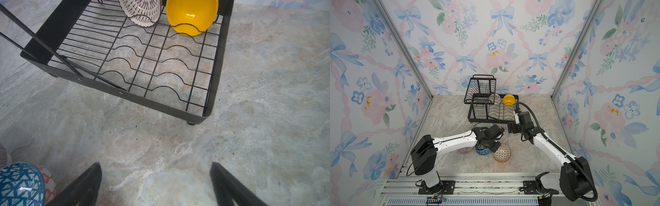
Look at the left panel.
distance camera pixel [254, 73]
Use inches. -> 10.3
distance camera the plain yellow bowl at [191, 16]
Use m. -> 0.283
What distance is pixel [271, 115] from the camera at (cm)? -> 23.0
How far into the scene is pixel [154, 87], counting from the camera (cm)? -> 26.7
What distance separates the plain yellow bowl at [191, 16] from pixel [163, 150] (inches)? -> 11.9
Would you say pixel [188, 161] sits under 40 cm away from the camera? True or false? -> True
